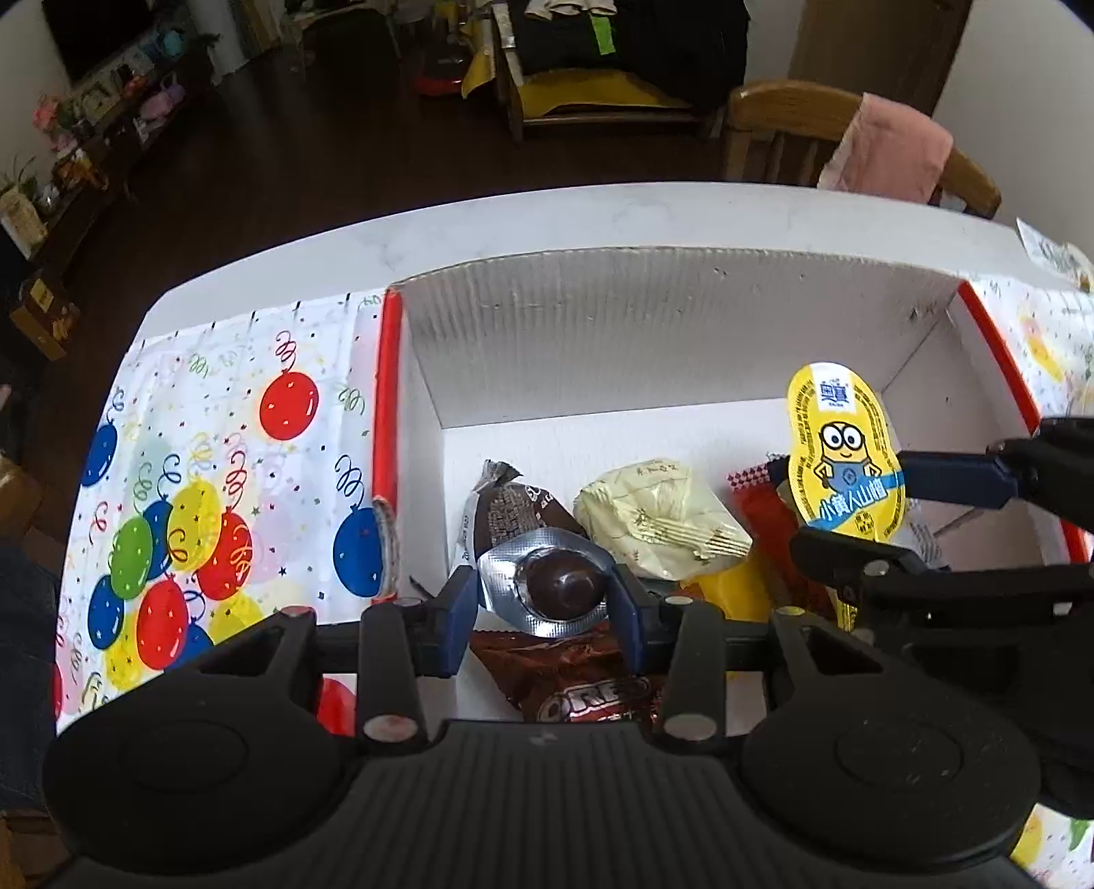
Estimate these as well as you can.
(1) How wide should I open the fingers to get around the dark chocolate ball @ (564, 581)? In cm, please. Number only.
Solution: 2.4
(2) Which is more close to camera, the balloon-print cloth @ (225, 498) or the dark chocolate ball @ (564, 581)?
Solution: dark chocolate ball
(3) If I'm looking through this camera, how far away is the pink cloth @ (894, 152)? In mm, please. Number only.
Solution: 483
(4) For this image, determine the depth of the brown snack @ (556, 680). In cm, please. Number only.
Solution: 15.5
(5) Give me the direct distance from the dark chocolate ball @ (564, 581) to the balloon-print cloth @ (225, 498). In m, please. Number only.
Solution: 0.218
